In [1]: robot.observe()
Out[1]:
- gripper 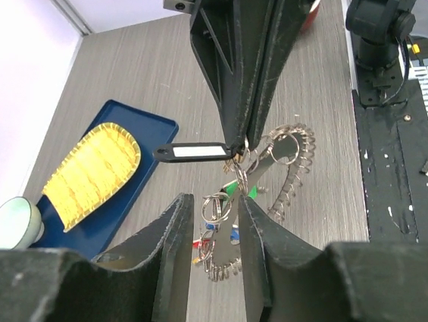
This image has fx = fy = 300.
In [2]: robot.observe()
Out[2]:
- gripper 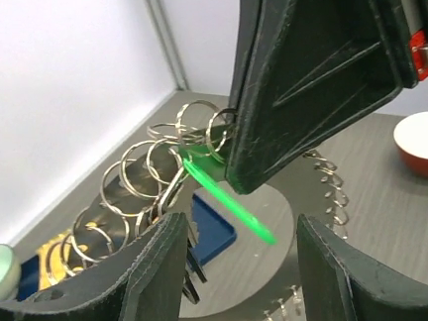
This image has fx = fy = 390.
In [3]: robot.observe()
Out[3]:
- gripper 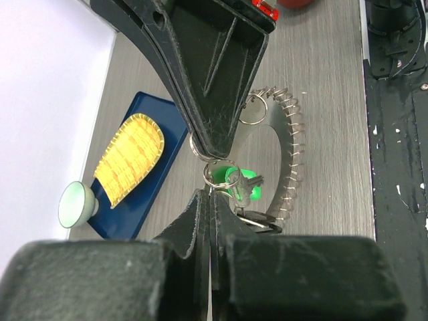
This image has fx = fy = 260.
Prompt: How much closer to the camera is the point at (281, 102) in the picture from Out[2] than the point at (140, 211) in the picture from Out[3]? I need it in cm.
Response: 43.8 centimeters

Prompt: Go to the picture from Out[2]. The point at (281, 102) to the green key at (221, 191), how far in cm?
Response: Roughly 4.2 centimeters

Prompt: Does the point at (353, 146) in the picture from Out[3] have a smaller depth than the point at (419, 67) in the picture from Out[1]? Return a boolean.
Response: True

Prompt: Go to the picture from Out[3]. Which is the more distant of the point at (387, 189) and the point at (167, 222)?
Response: The point at (167, 222)

